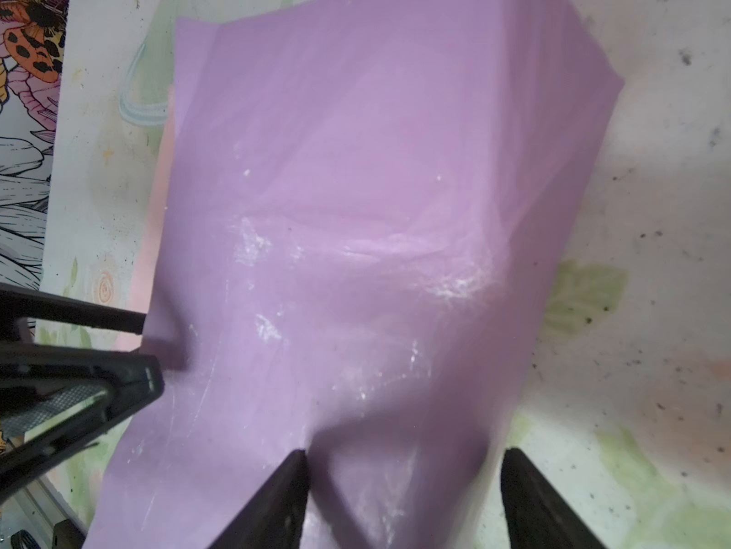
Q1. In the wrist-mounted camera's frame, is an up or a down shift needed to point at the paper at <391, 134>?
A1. Up

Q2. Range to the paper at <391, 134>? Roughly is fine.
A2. 0.07 metres

